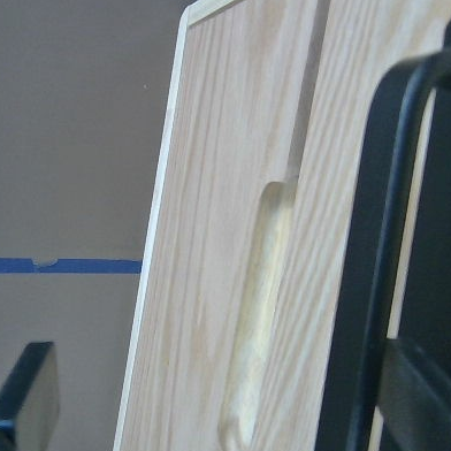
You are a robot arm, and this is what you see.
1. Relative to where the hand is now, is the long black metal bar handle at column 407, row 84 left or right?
Right.
